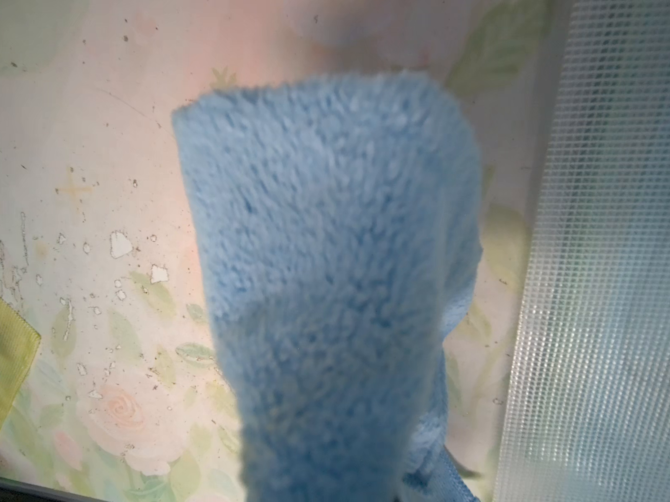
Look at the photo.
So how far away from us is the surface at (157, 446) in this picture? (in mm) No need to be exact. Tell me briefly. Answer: Maybe 255 millimetres.
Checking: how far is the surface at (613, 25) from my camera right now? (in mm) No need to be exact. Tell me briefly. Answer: Roughly 124 millimetres.
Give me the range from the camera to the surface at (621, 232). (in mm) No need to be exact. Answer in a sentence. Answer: The surface at (621, 232) sits about 139 millimetres away.
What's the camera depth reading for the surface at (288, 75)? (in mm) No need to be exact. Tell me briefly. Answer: Roughly 161 millimetres.
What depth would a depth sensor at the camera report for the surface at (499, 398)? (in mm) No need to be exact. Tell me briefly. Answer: Close to 171 millimetres.
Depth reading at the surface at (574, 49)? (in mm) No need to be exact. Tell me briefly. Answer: Estimated at 129 millimetres.
